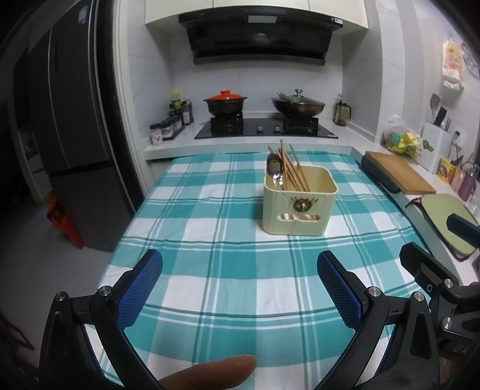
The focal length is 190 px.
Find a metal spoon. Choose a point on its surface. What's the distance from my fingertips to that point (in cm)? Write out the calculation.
Where the fingertips would meet: pixel (238, 246), depth ≈ 13.1 cm
Metal spoon: pixel (274, 161), depth ≈ 43.2 cm
Ahead = object depth − fingertip depth = 43.2 − 13.1 = 30.1 cm
Right of the fingertips ≈ 8.5 cm
Down from the fingertips ≈ -12.3 cm
Distance = √(ahead² + right² + down²) = √(30.1² + 8.5² + (-12.3)²) = 33.6 cm
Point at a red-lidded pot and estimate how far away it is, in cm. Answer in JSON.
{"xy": [224, 104], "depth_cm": 90.8}
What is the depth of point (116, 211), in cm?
95.7
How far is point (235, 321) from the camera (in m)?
0.264
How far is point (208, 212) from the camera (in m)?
0.502
